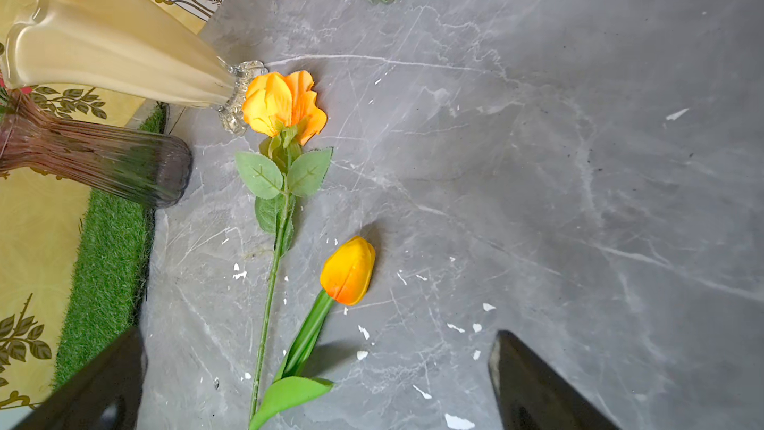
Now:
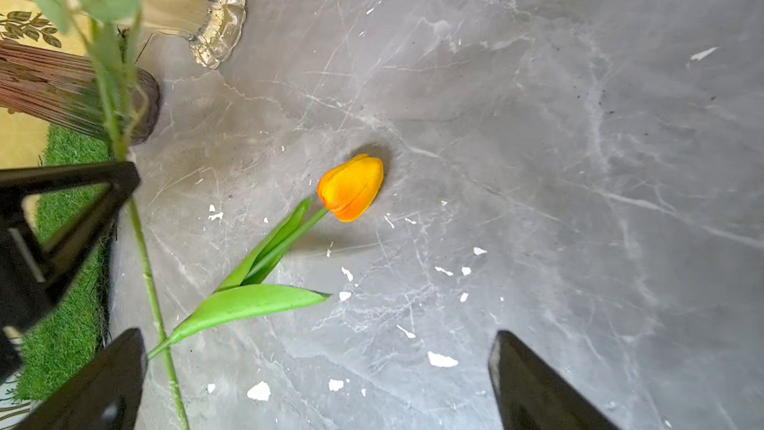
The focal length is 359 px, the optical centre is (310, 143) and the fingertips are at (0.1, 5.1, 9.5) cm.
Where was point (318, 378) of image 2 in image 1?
out of view
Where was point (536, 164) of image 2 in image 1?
[535, 219]
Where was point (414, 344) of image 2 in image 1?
[431, 405]
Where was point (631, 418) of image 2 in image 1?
out of view
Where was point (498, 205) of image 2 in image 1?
[503, 260]
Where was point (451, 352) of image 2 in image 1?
[467, 413]
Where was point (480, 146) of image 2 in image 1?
[482, 203]
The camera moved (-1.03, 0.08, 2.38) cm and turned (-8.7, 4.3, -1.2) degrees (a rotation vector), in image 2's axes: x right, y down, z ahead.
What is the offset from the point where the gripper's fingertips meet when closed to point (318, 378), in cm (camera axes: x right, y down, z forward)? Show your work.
In image 1: out of view, so can't triangulate
Estimated depth ~ 24.9 cm
Right of the camera ~ 0.5 cm
Down from the camera ~ 15.2 cm
From the fingertips = (right, down, depth) - fingertips = (0.5, 15.2, 24.9) - (0.1, 5.1, 9.5) = (0.4, 10.1, 15.4) cm
Would closing now pinch that exact spot? no
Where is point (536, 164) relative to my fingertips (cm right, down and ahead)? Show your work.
In image 1: (535, 219)
Lens distortion: small
Corrected for the turn = (535, 219) rotated by (8.7, -4.3, 1.2) degrees = (494, 166)
Shift in x = 494 - 536 = -42 px
Pixels from centre = 494 - 310 = 184 px
Depth = (focal length * move right - pixels from centre * move ahead) / shift = (359 * (-1.03) - 184 * 2.38) / (-42) = (-369.77 - 437.92) / (-42) = -807.69 / (-42) = 19.2 cm
Right of the camera ~ 12.0 cm
Down from the camera ~ 1.0 cm
From the fingertips = (right, down, depth) - fingertips = (12.0, 1.0, 19.2) - (0.1, 5.1, 9.5) = (11.9, -4.1, 9.7) cm
Would closing now pinch that exact spot? no
